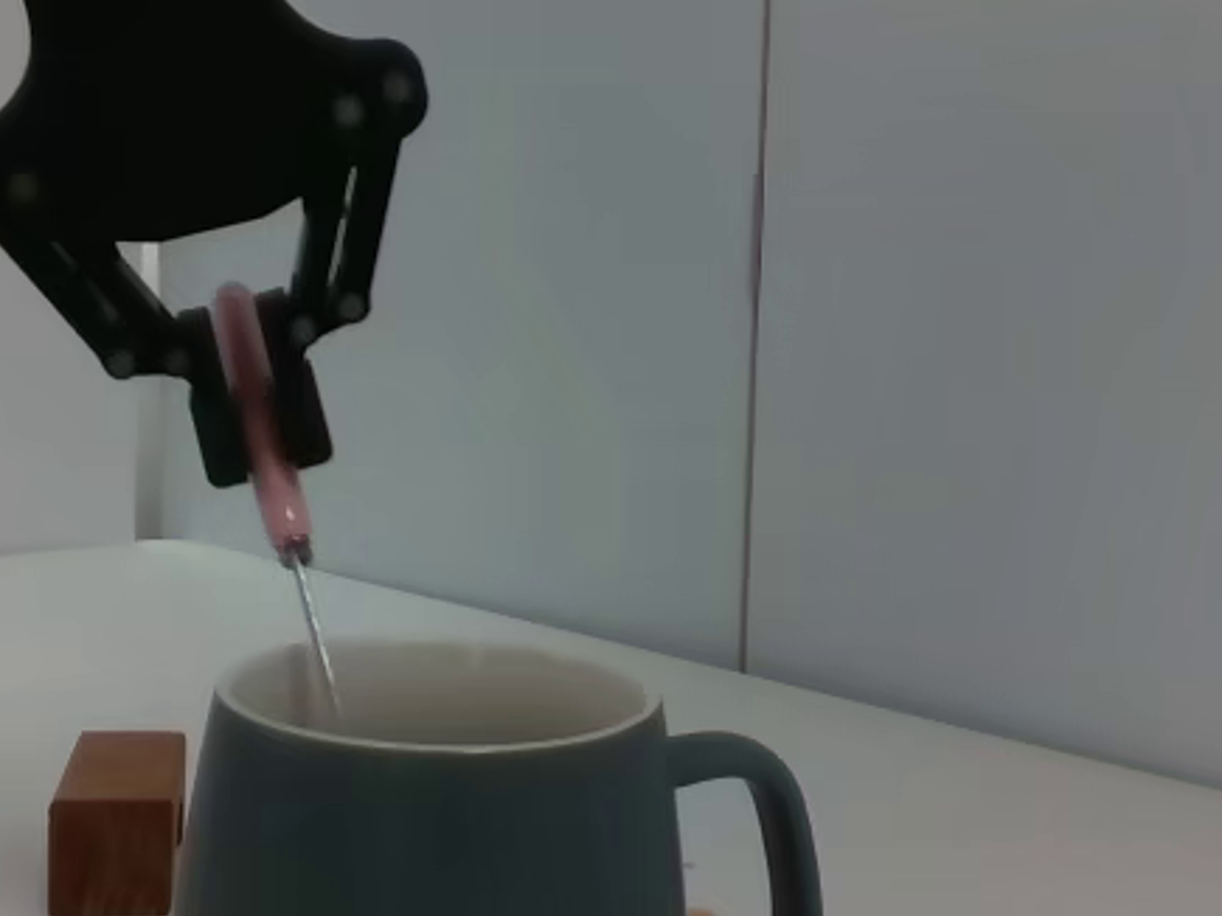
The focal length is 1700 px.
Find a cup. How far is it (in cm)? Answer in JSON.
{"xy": [417, 908], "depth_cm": 25.7}
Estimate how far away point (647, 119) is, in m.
0.75
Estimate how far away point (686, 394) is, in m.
0.74
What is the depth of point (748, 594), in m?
0.72
